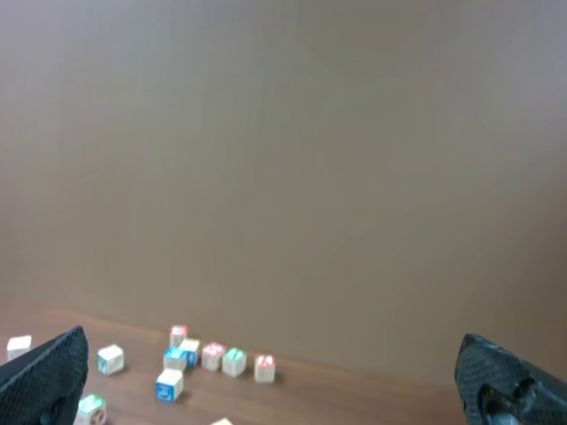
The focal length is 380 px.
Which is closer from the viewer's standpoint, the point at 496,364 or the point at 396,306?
the point at 496,364

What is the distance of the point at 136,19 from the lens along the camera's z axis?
65.9 centimetres

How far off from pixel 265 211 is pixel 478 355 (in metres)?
0.589

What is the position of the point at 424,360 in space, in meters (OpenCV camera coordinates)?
(0.237, 0.250, 0.650)

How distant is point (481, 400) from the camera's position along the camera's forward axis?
0.281ft

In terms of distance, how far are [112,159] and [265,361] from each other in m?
0.463

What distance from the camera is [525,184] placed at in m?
0.575

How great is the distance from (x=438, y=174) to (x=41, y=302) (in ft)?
2.738

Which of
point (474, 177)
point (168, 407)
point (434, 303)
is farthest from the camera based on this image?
point (434, 303)

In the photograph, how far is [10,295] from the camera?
0.829 meters

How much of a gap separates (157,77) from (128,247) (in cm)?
32.7

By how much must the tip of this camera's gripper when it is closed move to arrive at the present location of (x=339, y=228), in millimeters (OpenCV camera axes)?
(96, -8, 551)

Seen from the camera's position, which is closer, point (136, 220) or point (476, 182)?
point (476, 182)

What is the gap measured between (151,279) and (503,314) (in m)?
0.621

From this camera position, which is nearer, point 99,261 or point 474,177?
point 474,177

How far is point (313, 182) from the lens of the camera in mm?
643

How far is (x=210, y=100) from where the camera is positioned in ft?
2.156

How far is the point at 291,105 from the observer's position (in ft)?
2.064

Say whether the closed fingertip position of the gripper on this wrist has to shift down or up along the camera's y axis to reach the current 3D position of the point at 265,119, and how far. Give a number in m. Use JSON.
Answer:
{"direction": "up", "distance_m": 0.190}

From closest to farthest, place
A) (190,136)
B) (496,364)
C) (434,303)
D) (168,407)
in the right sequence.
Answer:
1. (496,364)
2. (168,407)
3. (434,303)
4. (190,136)

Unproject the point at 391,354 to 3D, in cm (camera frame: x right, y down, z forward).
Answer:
(18.5, 24.4, 66.1)

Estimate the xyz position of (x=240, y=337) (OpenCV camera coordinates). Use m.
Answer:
(-0.082, 0.235, 0.719)

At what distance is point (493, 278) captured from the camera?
23.87 inches

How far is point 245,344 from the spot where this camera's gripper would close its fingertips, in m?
0.664

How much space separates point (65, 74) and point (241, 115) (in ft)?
1.178

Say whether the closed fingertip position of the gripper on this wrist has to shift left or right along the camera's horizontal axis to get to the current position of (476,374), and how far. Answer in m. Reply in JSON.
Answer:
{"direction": "right", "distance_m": 0.047}

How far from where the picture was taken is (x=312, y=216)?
0.653 meters
